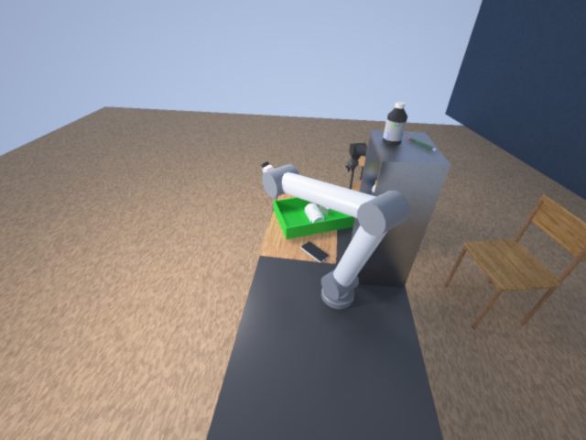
**Looking at this photo, would you say the bottle seen at (396, 125) is nearer to the camera than the phone seen at (315, 251)?**
yes

**How far from the jar seen at (314, 213) is the spot at pixel (387, 269) (cm)?**
51 cm

**What depth does the camera see the spot at pixel (513, 310) at (cm)?**
219 cm

